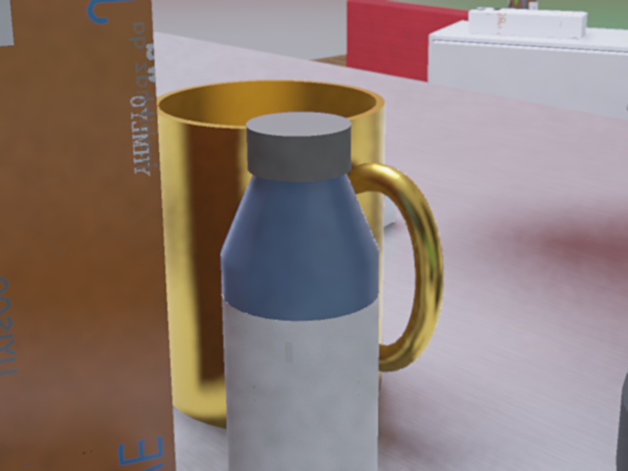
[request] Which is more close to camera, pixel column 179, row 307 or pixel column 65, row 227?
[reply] pixel column 65, row 227
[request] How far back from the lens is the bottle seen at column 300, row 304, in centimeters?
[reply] 31.4
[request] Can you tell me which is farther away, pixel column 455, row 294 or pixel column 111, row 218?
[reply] pixel column 455, row 294
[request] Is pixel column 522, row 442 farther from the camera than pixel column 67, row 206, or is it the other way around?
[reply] pixel column 522, row 442
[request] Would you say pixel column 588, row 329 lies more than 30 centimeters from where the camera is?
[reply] yes
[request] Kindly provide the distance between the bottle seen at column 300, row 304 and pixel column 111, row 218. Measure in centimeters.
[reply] 6.0
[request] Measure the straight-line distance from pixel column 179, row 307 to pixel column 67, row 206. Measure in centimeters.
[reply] 10.3
